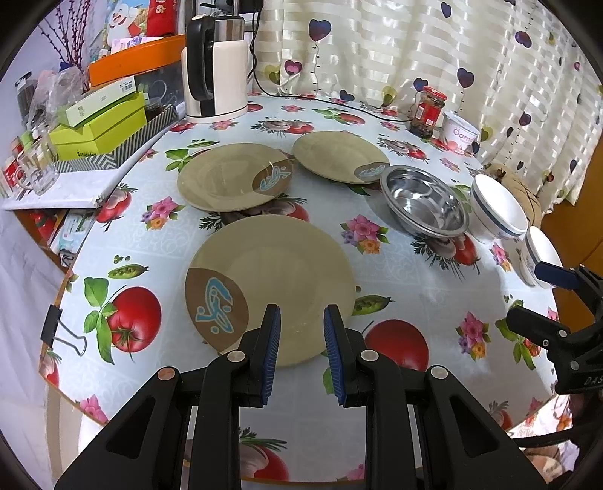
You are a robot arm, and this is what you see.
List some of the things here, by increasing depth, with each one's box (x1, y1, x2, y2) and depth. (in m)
- beige plate: [185, 215, 355, 366], 0.213 m
- beige plate: [177, 143, 293, 212], 0.279 m
- metal bowl: [380, 165, 469, 239], 0.295 m
- beige plate: [293, 131, 390, 184], 0.335 m
- glass jar: [410, 87, 447, 139], 0.396 m
- white plastic cup: [441, 111, 479, 155], 0.428 m

